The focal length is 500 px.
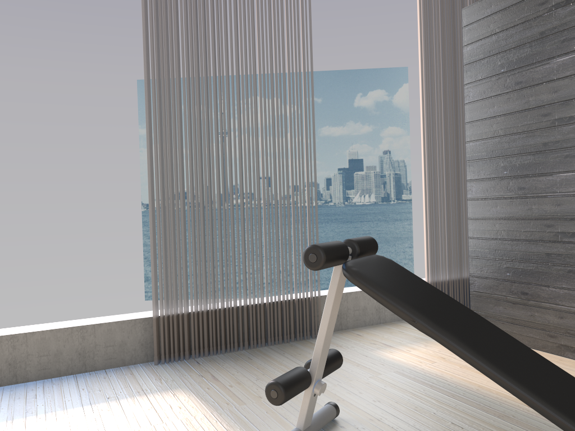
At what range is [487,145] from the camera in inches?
124

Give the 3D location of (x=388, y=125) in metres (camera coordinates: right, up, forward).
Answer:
(6.55, 5.82, 32.17)

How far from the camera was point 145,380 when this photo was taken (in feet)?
8.46

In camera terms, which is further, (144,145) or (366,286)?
(144,145)

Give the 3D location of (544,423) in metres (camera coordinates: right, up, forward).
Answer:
(1.00, -0.80, 1.92)

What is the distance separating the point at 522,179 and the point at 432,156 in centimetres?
95

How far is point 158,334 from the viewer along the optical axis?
285 cm

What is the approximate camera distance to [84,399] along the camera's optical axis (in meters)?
2.34

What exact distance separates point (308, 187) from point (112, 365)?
159 cm

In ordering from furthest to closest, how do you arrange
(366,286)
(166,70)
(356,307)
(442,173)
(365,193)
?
(365,193)
(442,173)
(356,307)
(166,70)
(366,286)

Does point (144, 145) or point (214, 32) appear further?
point (144, 145)

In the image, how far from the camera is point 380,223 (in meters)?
32.3

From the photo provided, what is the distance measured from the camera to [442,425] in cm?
193

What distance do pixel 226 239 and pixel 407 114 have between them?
30.9 metres

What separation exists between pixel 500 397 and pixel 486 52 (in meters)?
2.06

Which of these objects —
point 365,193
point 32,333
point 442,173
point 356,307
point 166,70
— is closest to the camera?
point 32,333

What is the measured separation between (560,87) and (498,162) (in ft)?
1.81

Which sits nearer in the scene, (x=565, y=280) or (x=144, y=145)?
(x=565, y=280)

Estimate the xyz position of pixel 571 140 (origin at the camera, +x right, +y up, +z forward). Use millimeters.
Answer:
(1508, 401, 2646)

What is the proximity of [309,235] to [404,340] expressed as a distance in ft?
2.94

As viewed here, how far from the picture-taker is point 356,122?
106 ft

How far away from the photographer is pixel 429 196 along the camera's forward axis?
3750 mm

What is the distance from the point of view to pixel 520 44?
2.90m
